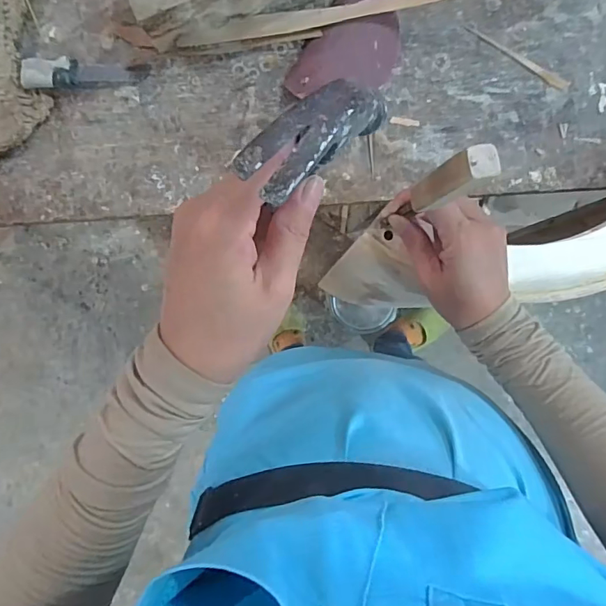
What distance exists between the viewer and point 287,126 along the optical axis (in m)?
0.180

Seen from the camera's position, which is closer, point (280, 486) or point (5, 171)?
point (280, 486)

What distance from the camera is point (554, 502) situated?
329 millimetres

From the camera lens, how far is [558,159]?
1.454ft

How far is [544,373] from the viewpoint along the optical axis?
1.106 ft

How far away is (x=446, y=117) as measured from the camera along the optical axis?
444 millimetres

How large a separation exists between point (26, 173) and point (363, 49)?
33.7cm

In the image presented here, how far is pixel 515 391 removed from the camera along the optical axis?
0.353m

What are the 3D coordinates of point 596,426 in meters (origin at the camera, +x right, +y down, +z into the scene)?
(0.193, 0.080, 0.317)

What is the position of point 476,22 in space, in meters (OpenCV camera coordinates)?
(0.162, -0.262, 0.435)

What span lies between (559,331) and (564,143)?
40.20 inches

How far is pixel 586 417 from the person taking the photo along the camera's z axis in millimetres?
321

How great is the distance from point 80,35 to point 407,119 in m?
0.320

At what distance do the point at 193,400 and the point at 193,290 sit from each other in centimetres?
5.8

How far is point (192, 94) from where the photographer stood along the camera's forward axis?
444 millimetres

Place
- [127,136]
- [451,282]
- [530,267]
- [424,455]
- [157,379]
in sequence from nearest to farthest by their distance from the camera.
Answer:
[157,379], [424,455], [451,282], [530,267], [127,136]

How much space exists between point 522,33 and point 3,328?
1377mm

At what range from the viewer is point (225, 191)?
0.669 feet

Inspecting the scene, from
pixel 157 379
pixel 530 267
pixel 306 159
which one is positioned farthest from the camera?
pixel 530 267

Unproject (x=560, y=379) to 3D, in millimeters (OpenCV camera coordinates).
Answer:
(177, 52, 332)

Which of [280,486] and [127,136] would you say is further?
[127,136]

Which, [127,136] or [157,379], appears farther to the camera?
[127,136]

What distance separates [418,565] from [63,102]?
47.2 centimetres
